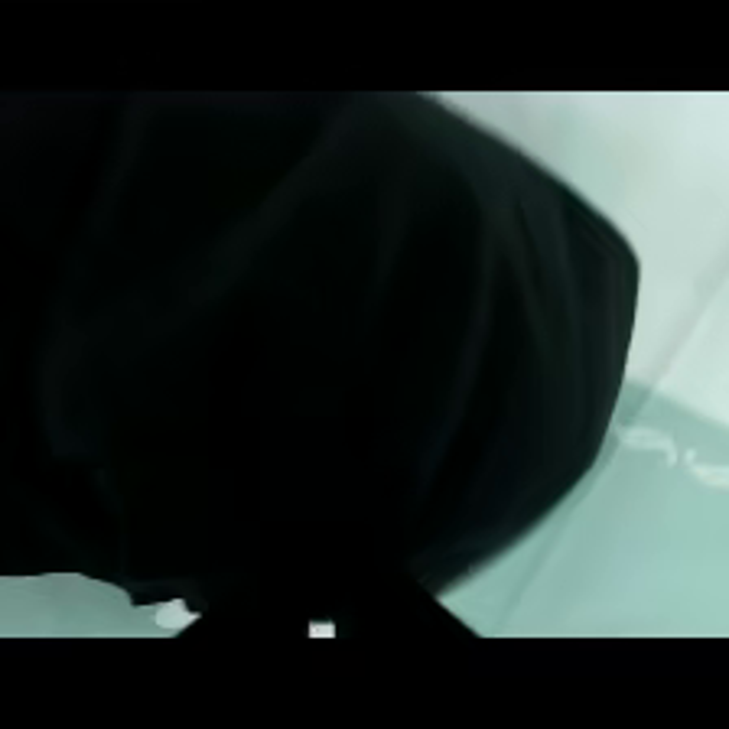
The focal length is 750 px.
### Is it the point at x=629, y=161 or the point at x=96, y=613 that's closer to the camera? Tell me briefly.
The point at x=629, y=161 is in front.

